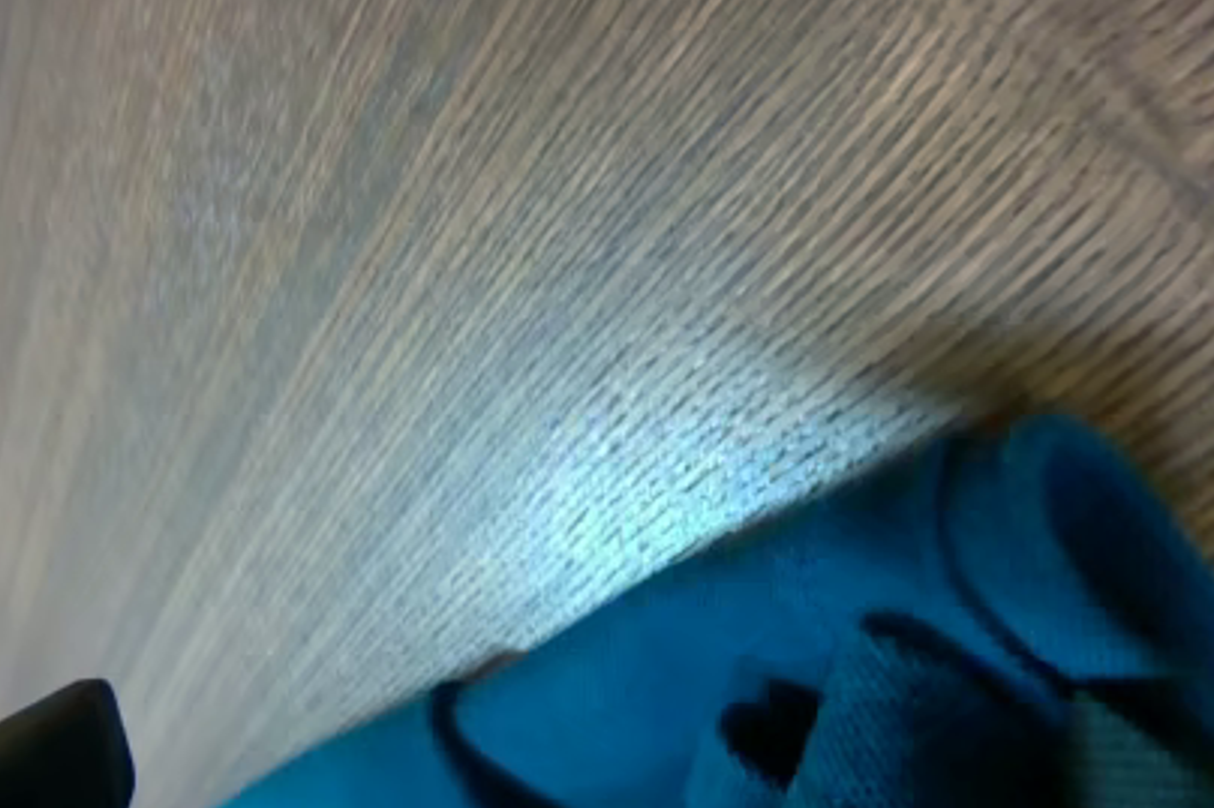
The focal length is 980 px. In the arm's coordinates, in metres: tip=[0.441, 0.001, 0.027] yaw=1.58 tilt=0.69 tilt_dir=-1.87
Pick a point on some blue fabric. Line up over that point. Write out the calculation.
Blue fabric: pixel (761, 749)
Going straight down, the gripper lands at: (774, 617)
Error right in the picture ≈ 0.001 m
Error up in the picture ≈ -0.016 m
Picture right, in the arm's axes = (cos(yaw), sin(yaw)) = (cos(1.58), sin(1.58)) = (-0.009, 1.000)
Picture up, in the arm's axes = (-sin(yaw), cos(yaw)) = (-1.000, -0.009)
Move = error right × picture right + error up × picture up = 0.001 × (-0.009, 1.000) + (-0.016) × (-1.000, -0.009) = (0.016, 0.001) m
New position = tip + move = (0.441, 0.001) + (0.016, 0.001) = (0.457, 0.002) m
Distance to move = √(0.016² + 0.001²) = 0.016 m
Lined up already (within 0.02 m)? 0.016 < 0.02, so yes
